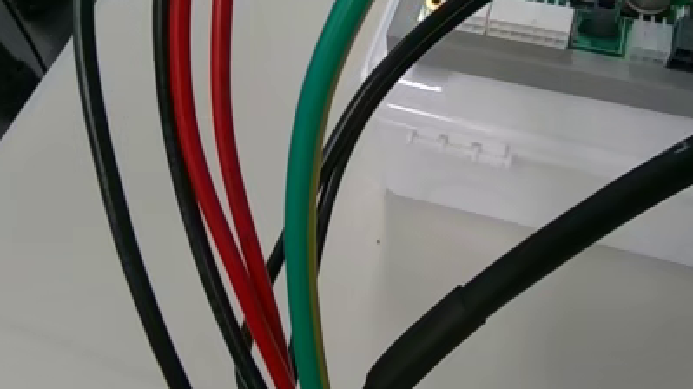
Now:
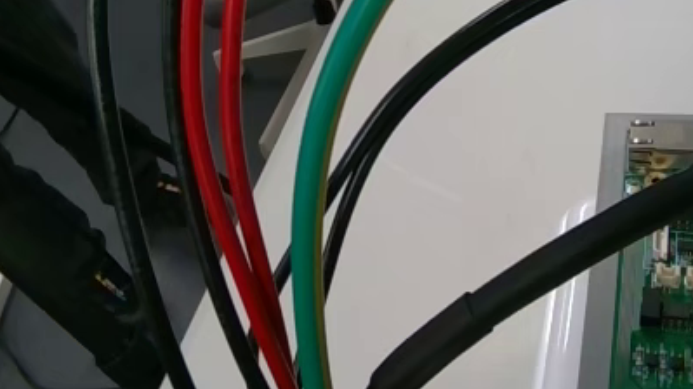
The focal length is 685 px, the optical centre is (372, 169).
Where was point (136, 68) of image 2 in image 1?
out of view
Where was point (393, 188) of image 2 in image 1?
out of view
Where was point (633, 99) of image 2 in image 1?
out of view
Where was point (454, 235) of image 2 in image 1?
out of view
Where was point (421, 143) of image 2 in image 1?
out of view
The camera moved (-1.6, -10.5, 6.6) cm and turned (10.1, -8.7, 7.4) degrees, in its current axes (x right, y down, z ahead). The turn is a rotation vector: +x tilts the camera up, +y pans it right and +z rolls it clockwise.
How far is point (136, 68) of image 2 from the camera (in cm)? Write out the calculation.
Match in image 1: out of view, so can't triangulate
Depth ≈ 210.8 cm
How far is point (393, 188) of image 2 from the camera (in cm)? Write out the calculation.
Match in image 1: out of view, so can't triangulate
Depth ≈ 50.1 cm
